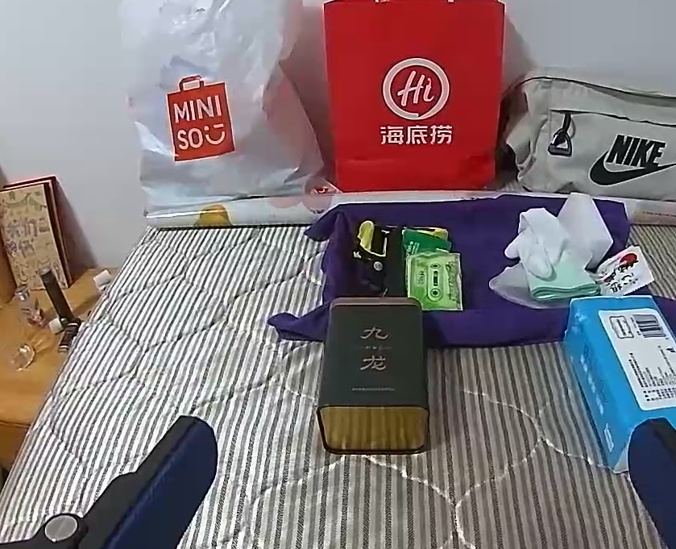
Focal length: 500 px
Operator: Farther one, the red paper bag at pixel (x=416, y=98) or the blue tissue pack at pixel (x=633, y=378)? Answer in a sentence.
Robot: I'd go with the red paper bag.
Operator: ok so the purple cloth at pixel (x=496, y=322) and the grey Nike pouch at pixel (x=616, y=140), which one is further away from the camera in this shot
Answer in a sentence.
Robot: The grey Nike pouch is further away.
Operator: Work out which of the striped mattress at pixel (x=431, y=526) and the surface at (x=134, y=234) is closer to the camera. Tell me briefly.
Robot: The striped mattress at pixel (x=431, y=526).
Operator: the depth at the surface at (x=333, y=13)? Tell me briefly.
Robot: 55.5 cm or so.
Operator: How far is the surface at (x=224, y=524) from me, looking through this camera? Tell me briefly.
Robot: 33.3 cm.
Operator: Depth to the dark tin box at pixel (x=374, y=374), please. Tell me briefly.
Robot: Approximately 35.8 cm.
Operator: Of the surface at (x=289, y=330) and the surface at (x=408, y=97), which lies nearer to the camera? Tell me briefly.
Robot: The surface at (x=289, y=330), it seems.
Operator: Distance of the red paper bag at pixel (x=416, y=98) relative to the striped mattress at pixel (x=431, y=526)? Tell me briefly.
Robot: Somewhere around 50.5 cm.
